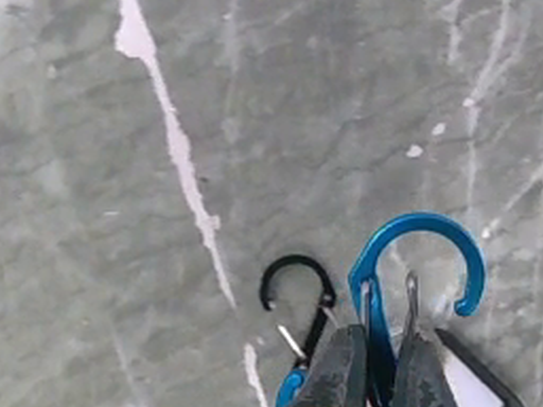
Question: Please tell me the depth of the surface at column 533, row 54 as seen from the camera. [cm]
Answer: 26.7 cm.

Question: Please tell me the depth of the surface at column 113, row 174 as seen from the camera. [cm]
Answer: 26.2 cm.

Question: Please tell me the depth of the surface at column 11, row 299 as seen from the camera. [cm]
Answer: 26.0 cm.

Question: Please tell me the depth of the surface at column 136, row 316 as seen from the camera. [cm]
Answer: 26.2 cm.

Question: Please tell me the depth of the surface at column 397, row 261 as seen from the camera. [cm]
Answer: 26.4 cm.

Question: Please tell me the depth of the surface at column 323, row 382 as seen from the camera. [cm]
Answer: 11.5 cm.

